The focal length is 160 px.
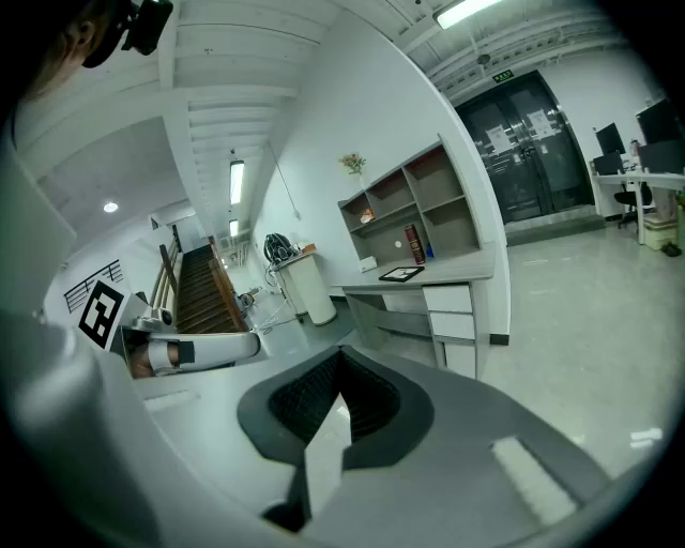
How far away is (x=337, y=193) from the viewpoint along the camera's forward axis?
1.41 meters

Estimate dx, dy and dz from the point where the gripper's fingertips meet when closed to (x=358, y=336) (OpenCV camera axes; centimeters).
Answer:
(14.1, 52.0, 120.2)

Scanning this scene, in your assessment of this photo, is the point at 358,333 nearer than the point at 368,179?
No

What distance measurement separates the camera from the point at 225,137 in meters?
1.49

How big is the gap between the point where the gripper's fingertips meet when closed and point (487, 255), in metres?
0.79

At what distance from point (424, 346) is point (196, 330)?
3.52 meters

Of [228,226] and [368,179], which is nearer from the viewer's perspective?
[368,179]

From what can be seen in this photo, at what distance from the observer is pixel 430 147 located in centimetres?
62.8

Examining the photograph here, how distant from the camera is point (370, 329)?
1303mm

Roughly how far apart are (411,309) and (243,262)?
15.146 feet

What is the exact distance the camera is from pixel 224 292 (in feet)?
7.41

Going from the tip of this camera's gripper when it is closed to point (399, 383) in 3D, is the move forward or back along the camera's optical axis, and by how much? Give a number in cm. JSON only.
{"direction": "back", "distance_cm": 4.2}

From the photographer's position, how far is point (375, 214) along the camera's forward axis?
1.06 meters

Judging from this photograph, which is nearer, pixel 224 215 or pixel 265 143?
pixel 265 143

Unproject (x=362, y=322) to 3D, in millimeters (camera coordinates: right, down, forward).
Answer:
(162, 431, 1259)

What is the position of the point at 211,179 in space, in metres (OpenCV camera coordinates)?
(-2.223, -1.531, 2.085)

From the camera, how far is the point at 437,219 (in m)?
0.88

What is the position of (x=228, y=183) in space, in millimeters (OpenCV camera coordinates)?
(-2127, -1606, 2446)

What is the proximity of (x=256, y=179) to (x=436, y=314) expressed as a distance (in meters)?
3.62

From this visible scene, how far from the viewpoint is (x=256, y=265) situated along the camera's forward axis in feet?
14.46

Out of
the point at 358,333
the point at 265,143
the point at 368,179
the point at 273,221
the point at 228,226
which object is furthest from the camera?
the point at 228,226

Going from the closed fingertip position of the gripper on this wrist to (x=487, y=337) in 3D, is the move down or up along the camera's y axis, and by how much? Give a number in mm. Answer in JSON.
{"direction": "down", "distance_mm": 305}

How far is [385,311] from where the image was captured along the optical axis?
132.0cm

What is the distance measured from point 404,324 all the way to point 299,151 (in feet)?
6.70

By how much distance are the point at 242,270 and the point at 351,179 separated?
429.6cm

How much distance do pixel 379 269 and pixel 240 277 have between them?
439.7cm

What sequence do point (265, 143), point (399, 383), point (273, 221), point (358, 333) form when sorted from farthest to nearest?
1. point (273, 221)
2. point (265, 143)
3. point (358, 333)
4. point (399, 383)
